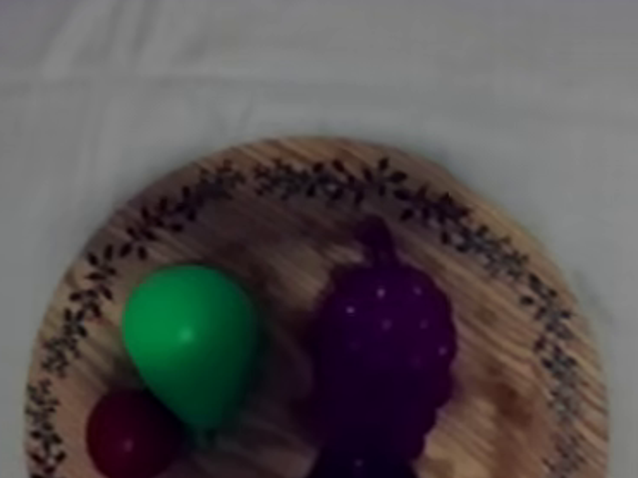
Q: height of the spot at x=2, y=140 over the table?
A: ~0 millimeters
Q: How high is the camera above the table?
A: ~334 millimeters
